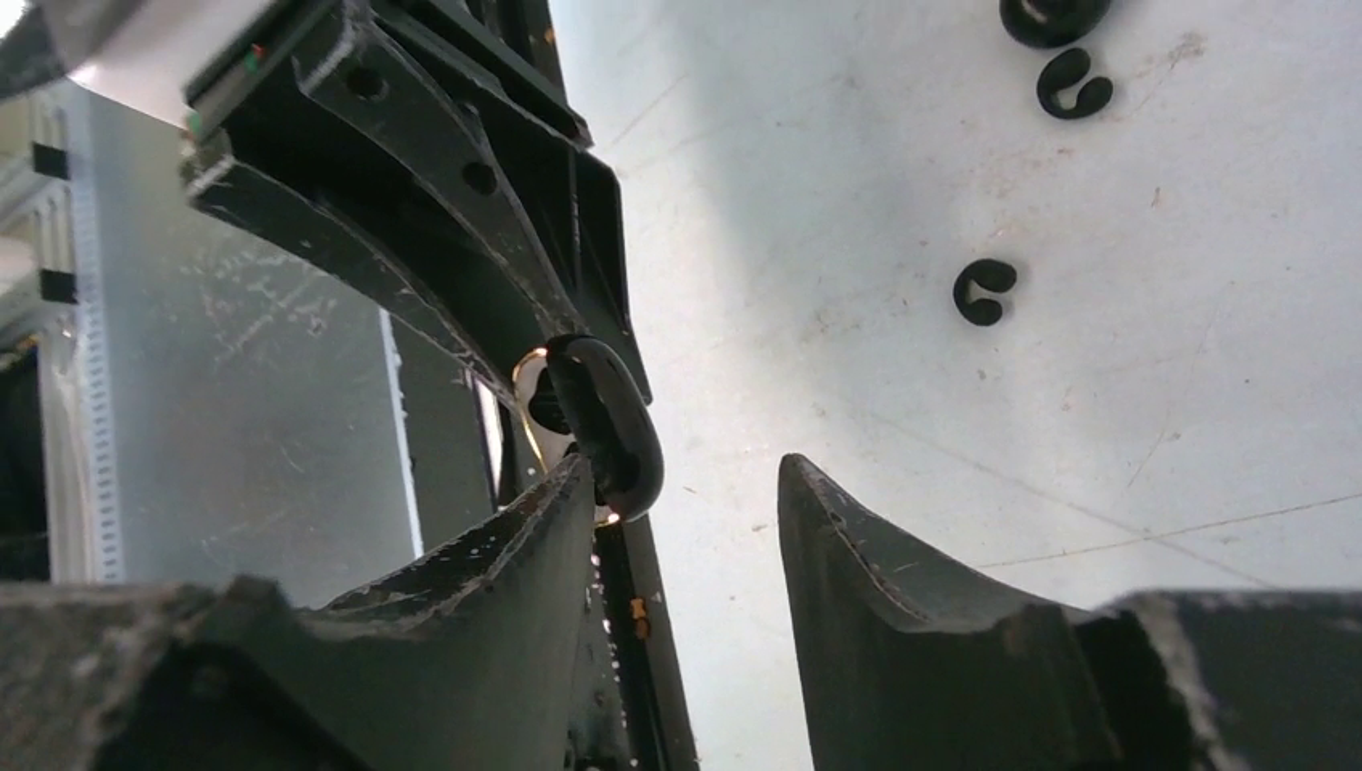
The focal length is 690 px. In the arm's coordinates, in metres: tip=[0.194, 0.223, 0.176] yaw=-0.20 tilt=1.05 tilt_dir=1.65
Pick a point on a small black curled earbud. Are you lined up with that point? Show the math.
Small black curled earbud: pixel (990, 273)
Going straight down, the gripper lands at: (861, 460)
Gap right in the picture ≈ 0.056 m
Gap up in the picture ≈ 0.074 m
Picture right, in the arm's axes = (cos(yaw), sin(yaw)) = (cos(-0.20), sin(-0.20)) = (0.980, -0.199)
Picture up, in the arm's axes = (-sin(yaw), cos(yaw)) = (0.199, 0.980)
Move = gap right × picture right + gap up × picture up = 0.056 × (0.980, -0.199) + 0.074 × (0.199, 0.980) = (0.070, 0.061) m
Goal = tip + move = (0.194, 0.223) + (0.070, 0.061) = (0.264, 0.284) m
Distance to move = √(0.070² + 0.061²) = 0.093 m
Lined up (within 0.02 m)? 0.093 ≥ 0.02, so no
